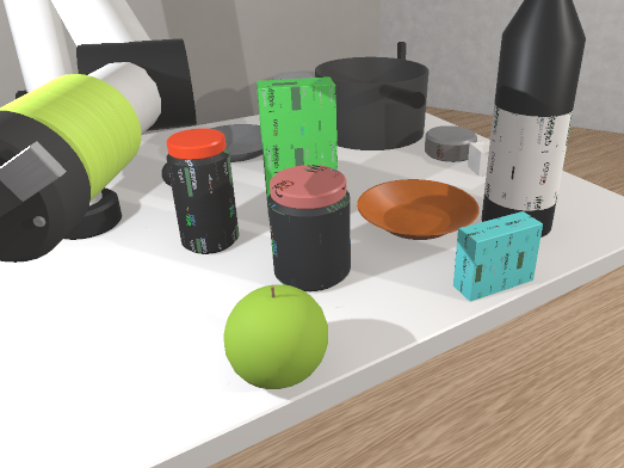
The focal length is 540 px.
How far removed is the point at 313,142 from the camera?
2.084 feet

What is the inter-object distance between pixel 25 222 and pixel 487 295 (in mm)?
422

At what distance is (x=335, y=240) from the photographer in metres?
0.54

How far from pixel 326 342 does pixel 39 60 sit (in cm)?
43.2

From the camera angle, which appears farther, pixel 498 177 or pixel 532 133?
pixel 498 177

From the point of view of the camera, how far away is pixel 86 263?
63.4 centimetres

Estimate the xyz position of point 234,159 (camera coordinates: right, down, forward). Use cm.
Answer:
(-11.8, -11.6, 83.9)

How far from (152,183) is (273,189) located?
1.155 feet

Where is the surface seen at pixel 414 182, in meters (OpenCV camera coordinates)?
(0.142, -0.072, 0.729)

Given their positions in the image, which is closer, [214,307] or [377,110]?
[214,307]

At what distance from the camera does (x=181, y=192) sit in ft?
1.96

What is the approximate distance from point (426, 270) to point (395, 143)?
0.36 meters

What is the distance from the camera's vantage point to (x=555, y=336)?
158.7 cm

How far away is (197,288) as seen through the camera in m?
0.58

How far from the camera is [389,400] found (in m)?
1.43

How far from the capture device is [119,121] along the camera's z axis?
310 mm
